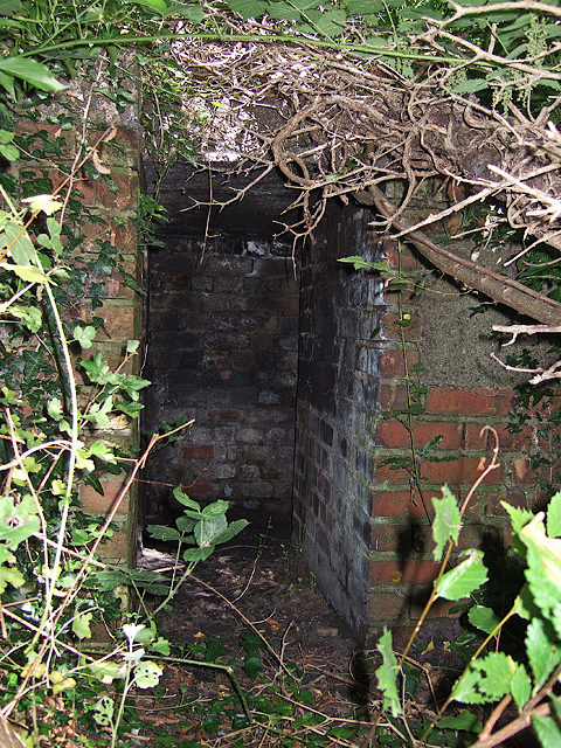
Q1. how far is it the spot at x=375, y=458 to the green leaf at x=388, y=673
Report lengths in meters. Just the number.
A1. 0.979

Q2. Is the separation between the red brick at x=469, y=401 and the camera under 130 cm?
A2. No.

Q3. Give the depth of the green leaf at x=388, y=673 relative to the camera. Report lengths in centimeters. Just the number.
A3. 85.4

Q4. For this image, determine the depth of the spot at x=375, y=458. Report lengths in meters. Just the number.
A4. 1.816

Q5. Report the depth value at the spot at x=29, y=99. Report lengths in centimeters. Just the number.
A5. 146.7

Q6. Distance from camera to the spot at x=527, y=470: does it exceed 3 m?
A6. No.

